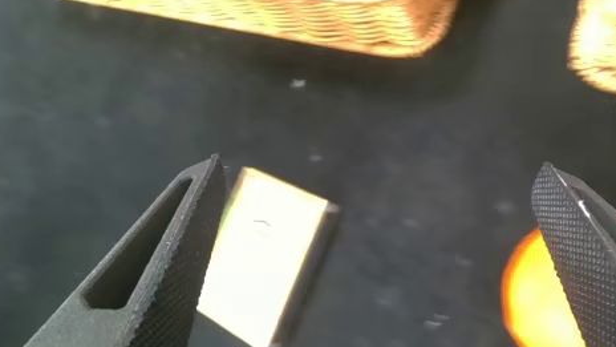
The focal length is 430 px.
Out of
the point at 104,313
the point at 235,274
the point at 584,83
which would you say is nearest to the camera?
the point at 104,313

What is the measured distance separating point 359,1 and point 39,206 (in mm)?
338

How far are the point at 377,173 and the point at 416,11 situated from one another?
3.71 inches

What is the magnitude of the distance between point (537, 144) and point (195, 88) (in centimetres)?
24.7

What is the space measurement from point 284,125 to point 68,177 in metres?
0.213

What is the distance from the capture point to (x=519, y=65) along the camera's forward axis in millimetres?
238

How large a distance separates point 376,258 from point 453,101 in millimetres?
103

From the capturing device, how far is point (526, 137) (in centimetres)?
22.8

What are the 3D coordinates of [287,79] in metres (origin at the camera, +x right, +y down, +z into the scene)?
(-0.013, -0.066, 0.309)

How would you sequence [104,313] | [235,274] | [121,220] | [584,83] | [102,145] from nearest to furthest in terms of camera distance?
[104,313] < [584,83] < [235,274] < [121,220] < [102,145]

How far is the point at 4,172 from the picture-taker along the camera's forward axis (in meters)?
0.430

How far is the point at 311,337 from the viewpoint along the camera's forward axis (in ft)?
0.850

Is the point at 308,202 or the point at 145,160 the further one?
the point at 145,160

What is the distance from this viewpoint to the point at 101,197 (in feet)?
1.202

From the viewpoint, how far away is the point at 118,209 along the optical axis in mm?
355

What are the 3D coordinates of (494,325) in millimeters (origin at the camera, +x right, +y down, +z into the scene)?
(98, 79, 214)

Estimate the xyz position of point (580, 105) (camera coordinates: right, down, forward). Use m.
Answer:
(0.145, -0.036, 0.218)

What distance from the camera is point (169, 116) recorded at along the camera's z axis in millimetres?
352

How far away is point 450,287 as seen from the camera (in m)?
0.229

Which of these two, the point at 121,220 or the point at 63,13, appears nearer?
the point at 121,220

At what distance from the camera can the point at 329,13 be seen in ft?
0.833

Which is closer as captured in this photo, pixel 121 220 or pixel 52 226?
pixel 121 220

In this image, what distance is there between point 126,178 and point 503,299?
11.51 inches
